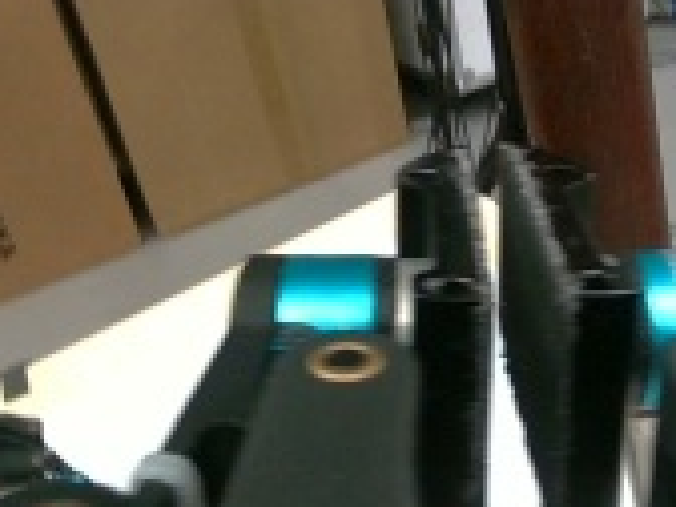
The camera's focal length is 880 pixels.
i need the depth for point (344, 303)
0.3ft.
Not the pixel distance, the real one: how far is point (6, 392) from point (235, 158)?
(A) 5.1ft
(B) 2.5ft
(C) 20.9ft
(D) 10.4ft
(A)
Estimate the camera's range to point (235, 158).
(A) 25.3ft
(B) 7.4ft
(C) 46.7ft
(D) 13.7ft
(B)
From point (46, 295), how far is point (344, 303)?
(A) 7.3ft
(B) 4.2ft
(A)
